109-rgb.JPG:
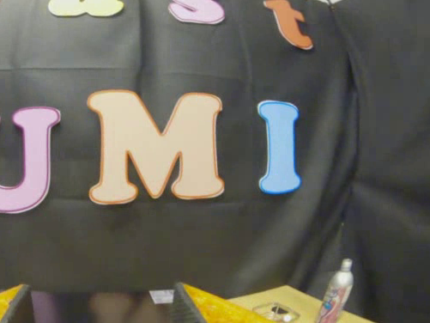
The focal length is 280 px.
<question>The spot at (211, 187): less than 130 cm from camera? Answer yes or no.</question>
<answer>Yes.</answer>
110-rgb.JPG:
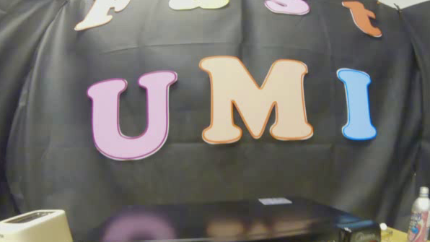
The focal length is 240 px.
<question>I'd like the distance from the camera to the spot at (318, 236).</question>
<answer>It's about 18.8 cm away.</answer>
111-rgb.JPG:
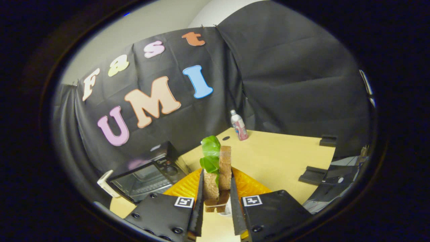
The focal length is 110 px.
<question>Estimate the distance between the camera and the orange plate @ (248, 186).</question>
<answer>Around 8.8 cm.</answer>
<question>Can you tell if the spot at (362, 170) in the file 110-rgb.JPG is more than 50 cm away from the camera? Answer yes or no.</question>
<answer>Yes.</answer>
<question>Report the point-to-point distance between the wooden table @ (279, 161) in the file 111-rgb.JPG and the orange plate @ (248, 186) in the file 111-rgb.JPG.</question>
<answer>It's about 30.1 cm.</answer>
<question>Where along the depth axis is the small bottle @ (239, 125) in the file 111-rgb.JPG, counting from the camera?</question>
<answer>It's about 58.4 cm away.</answer>
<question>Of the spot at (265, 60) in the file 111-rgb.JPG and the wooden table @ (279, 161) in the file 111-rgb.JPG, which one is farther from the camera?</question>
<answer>The spot at (265, 60) in the file 111-rgb.JPG sits farther back.</answer>
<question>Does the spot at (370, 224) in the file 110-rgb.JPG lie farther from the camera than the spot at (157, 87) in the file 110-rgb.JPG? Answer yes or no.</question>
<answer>No.</answer>
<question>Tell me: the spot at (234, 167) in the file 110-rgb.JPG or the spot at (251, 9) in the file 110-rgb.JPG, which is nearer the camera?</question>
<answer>The spot at (234, 167) in the file 110-rgb.JPG, it seems.</answer>
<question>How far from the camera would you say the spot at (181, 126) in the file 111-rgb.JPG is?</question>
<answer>Around 80.5 cm.</answer>
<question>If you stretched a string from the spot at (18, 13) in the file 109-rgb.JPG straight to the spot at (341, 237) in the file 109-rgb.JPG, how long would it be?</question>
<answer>approx 146.2 cm</answer>
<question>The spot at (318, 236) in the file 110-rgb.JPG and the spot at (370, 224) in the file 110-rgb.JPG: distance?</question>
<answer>Approximately 7.4 cm.</answer>
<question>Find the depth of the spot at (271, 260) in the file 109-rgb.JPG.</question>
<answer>Close to 86.0 cm.</answer>
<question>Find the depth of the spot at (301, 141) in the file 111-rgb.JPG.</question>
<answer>I'd say 33.4 cm.</answer>
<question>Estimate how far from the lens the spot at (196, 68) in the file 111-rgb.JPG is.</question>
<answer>81.2 cm.</answer>
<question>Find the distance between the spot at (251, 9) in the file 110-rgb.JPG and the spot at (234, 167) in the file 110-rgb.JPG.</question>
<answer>Around 72.1 cm.</answer>
